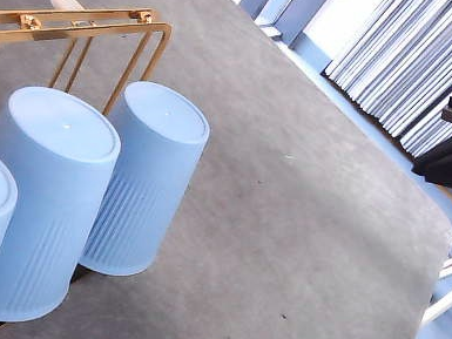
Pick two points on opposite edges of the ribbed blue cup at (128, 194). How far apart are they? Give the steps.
Physical span ≈ 12.5 cm
Endpoints: (96, 271), (173, 91)
Span in pixels = sqrt((173 - 96)^2 + (271 - 91)^2) = 196 px
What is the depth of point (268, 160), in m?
0.672
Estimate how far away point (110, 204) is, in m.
0.319
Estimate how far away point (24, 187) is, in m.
0.245
